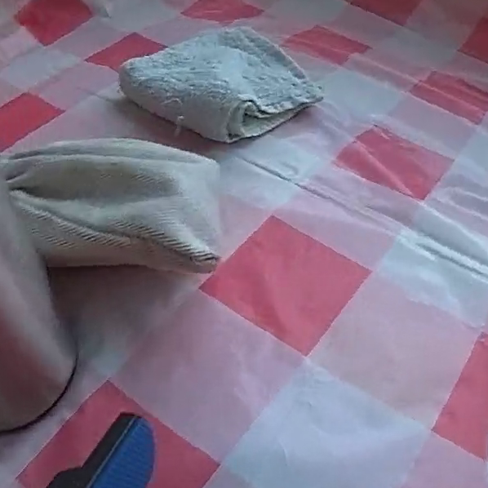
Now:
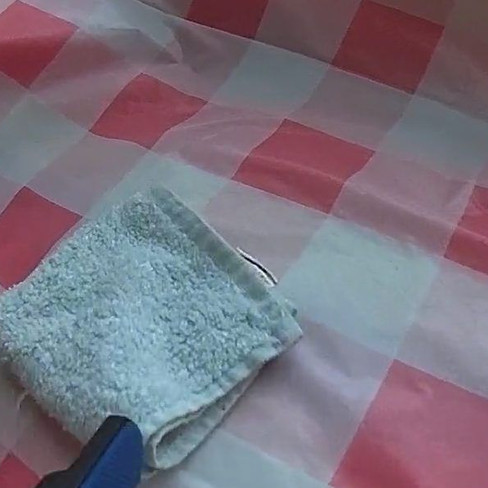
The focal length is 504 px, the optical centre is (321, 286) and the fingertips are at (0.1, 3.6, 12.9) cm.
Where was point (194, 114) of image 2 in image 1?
[254, 16]
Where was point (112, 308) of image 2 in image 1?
[216, 63]
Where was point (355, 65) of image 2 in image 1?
[366, 5]
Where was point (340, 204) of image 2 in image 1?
[348, 63]
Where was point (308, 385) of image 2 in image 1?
[323, 126]
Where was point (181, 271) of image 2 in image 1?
[255, 62]
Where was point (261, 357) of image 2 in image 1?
[300, 100]
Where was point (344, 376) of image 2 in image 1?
[342, 127]
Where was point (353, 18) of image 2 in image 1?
out of view
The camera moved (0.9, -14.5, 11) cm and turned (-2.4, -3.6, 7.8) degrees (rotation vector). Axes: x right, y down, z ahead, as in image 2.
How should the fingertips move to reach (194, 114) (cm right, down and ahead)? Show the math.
Match in image 1: (254, 16)
Lens distortion: too large to triangulate
Estimated depth ≈ 27.9 cm
Right of the camera ≈ -7.5 cm
Down from the camera ≈ -10.2 cm
From the fingertips = (right, down, depth) − fingertips = (-7.5, -10.2, 27.9) − (0.1, 3.6, 12.9) = (-7.6, -13.8, 15.0) cm
Would the fingertips close on that exact spot? no
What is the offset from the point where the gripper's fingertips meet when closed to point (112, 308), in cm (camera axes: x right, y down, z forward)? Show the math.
Match in image 1: (216, 63)
Lens distortion: too large to triangulate
Estimated depth ≈ 16.6 cm
Right of the camera ≈ -7.3 cm
Down from the camera ≈ 0.8 cm
From the fingertips = (right, down, depth) − fingertips = (-7.3, 0.8, 16.6) − (0.1, 3.6, 12.9) = (-7.4, -2.8, 3.7) cm
Would the fingertips close on that exact spot? no
